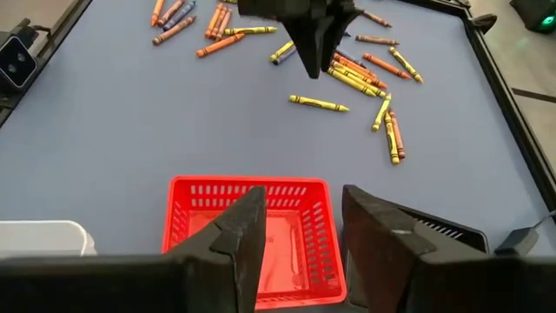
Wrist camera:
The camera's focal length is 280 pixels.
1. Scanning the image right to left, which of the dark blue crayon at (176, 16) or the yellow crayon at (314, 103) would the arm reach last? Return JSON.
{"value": "the dark blue crayon"}
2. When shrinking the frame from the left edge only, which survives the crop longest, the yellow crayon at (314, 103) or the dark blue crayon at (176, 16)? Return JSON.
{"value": "the yellow crayon"}
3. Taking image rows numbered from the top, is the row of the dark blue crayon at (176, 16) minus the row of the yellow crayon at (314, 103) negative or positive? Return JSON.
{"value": "negative"}
